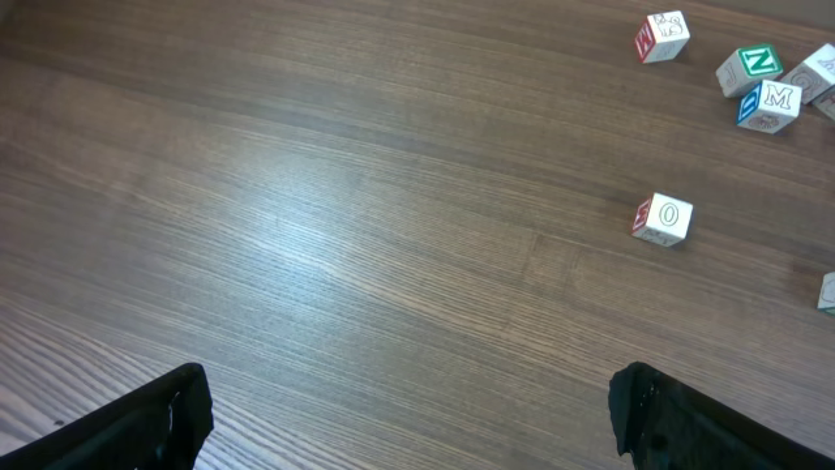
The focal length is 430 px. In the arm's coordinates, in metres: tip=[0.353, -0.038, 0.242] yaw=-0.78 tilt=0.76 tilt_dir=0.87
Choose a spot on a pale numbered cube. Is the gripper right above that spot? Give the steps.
Pale numbered cube: pixel (770, 105)
Where the gripper would land: (437, 374)
Offset right in the picture ≈ 0.278 m
Offset up in the picture ≈ 0.215 m
Picture right, in the arm's axes = (cos(yaw), sin(yaw)) = (cos(-0.78), sin(-0.78)) = (0.711, -0.703)
Picture up, in the arm's axes = (-sin(yaw), cos(yaw)) = (0.703, 0.711)
Move = offset right · picture right + offset up · picture up = 0.278 · (0.711, -0.703) + 0.215 · (0.703, 0.711) = (0.349, -0.043) m
Target = tip + move = (0.353, -0.038) + (0.349, -0.043) = (0.702, -0.081) m
Distance to move = √(0.349² + (-0.043)²) = 0.352 m
Lined up (within 0.02 m)? 0.352 ≥ 0.02, so no
